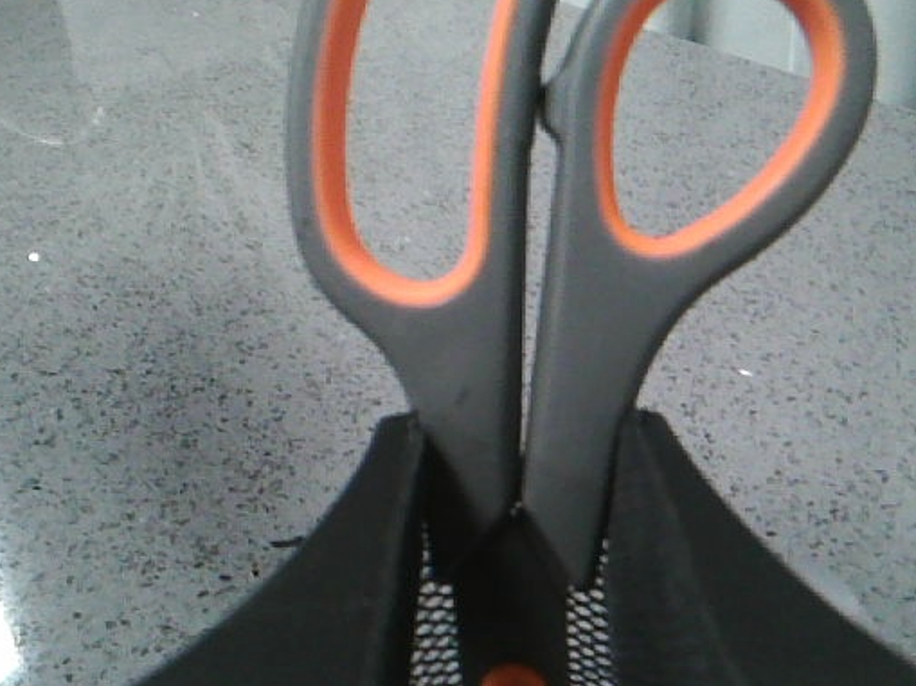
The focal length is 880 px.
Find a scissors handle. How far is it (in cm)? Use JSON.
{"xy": [447, 330], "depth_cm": 10.2}
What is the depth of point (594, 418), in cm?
10.3
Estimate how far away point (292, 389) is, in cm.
31.5
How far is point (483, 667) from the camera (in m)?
0.109
